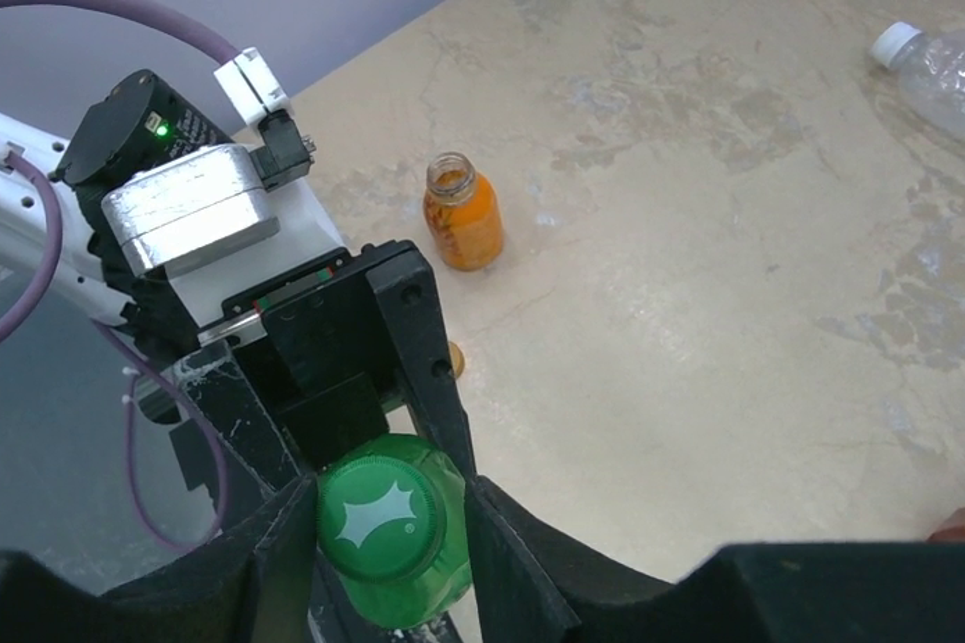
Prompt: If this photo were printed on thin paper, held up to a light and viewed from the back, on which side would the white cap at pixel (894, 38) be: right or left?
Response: Left

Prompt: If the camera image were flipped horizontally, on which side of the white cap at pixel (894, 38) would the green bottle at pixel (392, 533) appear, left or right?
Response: Right

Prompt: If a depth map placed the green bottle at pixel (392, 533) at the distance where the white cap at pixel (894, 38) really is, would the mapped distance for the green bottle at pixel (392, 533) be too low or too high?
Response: Too high

